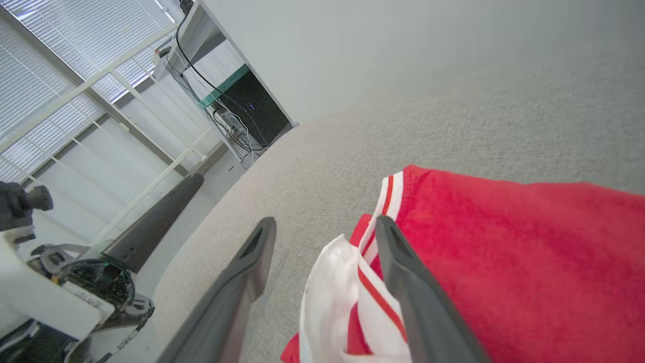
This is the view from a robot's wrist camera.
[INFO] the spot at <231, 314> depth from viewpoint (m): 0.063
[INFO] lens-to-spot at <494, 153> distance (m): 0.199
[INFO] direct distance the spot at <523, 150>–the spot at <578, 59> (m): 0.139
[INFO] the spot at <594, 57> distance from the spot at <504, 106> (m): 0.090
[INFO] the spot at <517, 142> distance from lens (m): 0.192
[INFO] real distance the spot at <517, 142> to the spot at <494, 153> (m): 0.018
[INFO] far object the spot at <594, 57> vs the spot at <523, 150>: spot at <594, 57>
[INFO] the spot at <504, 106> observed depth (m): 0.234
